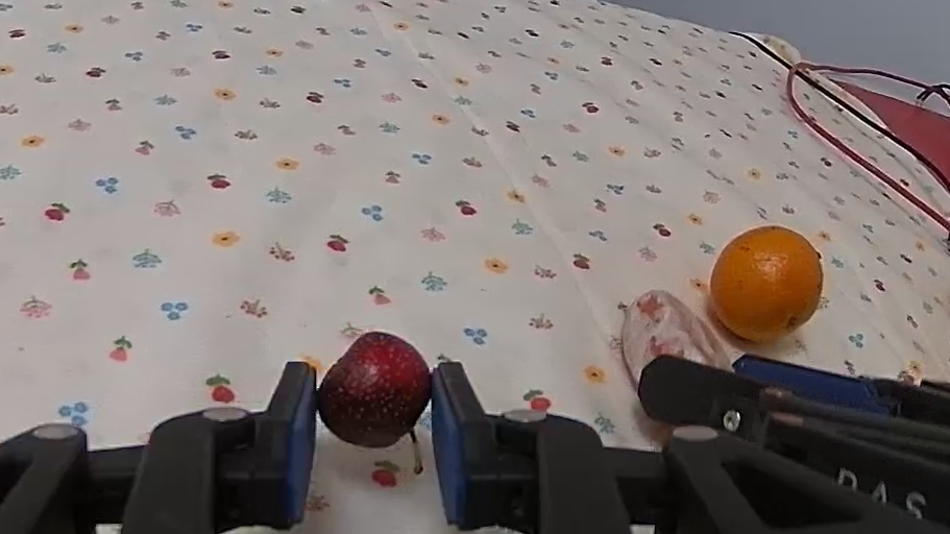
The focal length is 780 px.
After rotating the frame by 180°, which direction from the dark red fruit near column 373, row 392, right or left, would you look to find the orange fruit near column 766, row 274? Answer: left
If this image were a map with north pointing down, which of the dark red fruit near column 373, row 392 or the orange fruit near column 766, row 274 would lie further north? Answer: the dark red fruit
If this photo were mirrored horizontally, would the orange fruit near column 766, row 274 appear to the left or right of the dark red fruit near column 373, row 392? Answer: left
